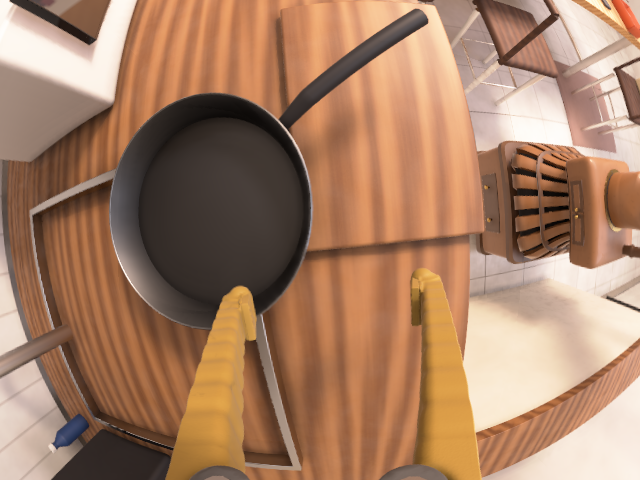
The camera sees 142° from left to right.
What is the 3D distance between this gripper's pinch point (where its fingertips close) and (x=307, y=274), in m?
0.10

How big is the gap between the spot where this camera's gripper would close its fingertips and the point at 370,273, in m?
0.11

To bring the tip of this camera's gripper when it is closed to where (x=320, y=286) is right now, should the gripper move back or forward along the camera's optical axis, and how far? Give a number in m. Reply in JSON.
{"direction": "forward", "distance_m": 0.097}

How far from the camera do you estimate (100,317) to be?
14.14 inches

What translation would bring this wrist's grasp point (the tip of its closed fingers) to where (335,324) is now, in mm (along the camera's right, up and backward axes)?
(10, -58, -102)

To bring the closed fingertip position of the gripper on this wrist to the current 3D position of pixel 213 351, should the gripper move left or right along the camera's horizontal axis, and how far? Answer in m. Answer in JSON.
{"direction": "left", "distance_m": 0.066}

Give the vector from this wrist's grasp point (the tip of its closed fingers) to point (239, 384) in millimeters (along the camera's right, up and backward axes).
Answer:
(-53, -22, 111)

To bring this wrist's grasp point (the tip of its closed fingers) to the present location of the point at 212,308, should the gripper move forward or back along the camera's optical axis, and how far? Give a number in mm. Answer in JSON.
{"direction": "forward", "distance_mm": 64}

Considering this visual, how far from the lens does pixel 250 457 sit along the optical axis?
358 millimetres

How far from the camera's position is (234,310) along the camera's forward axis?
0.597 ft

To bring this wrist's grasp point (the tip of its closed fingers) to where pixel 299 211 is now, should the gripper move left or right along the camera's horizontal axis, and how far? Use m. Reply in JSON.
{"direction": "left", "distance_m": 0.033}

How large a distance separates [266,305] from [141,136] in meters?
0.25

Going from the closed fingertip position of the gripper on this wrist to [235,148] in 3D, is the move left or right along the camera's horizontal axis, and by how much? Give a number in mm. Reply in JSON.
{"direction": "left", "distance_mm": 108}

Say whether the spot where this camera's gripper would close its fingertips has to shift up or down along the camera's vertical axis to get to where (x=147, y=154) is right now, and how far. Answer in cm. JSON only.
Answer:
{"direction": "up", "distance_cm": 16.5}

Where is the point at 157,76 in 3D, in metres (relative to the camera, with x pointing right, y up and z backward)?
(-0.265, 0.266, -0.302)

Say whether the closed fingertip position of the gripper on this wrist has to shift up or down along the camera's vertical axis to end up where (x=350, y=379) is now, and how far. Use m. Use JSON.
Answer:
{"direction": "down", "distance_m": 0.150}

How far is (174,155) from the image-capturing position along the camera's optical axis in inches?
11.05

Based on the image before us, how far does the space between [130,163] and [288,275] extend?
0.25 m

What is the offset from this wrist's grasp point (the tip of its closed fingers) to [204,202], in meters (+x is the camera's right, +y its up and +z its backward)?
(-0.148, 0.099, -0.058)

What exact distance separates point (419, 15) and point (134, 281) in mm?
439
